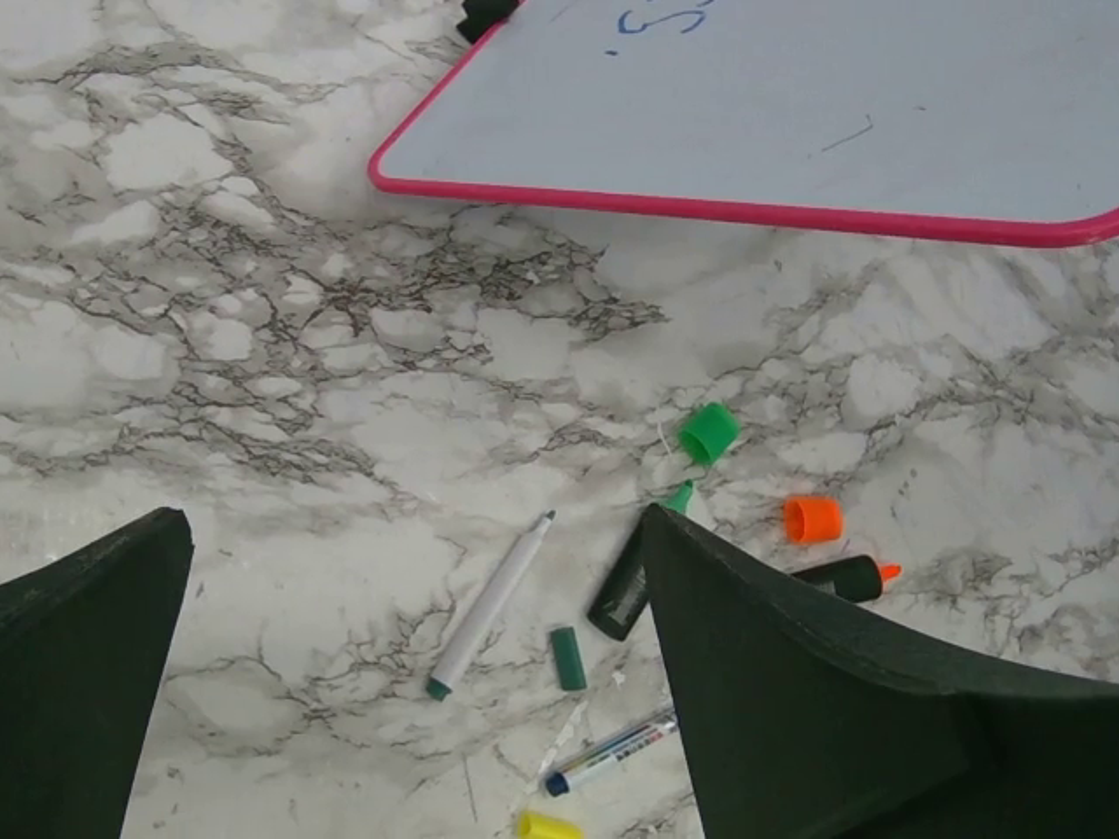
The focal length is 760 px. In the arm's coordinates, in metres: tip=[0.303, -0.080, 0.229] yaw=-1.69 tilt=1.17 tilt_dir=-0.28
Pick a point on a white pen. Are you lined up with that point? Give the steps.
White pen: pixel (507, 575)
Spot straight below the gripper: (263, 587)
Gap right in the image ≈ 0.118 m
Gap up in the image ≈ 0.007 m
Image right, in the arm's axes = (cos(yaw), sin(yaw)) = (cos(-1.69), sin(-1.69)) = (-0.119, -0.993)
Image up, in the arm's axes = (-sin(yaw), cos(yaw)) = (0.993, -0.119)
Move = gap right · image right + gap up · image up = 0.118 · (-0.119, -0.993) + 0.007 · (0.993, -0.119) = (-0.007, -0.118) m
New position = tip + move = (0.303, -0.080) + (-0.007, -0.118) = (0.296, -0.198) m
Length of the move = √((-0.007)² + (-0.118)²) = 0.118 m
Lined up (within 0.02 m)? 0.118 ≥ 0.02, so no
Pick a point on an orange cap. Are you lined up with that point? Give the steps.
Orange cap: pixel (812, 514)
Spot straight below the gripper: (263, 587)
Gap right in the image ≈ 0.313 m
Gap up in the image ≈ 0.047 m
Image right, in the arm's axes = (cos(yaw), sin(yaw)) = (cos(-1.69), sin(-1.69)) = (-0.119, -0.993)
Image up, in the arm's axes = (-sin(yaw), cos(yaw)) = (0.993, -0.119)
Move = gap right · image right + gap up · image up = 0.313 · (-0.119, -0.993) + 0.047 · (0.993, -0.119) = (0.009, -0.316) m
New position = tip + move = (0.303, -0.080) + (0.009, -0.316) = (0.312, -0.396) m
Length of the move = √(0.009² + (-0.316)²) = 0.316 m
Lined up (within 0.02 m)? 0.316 ≥ 0.02, so no
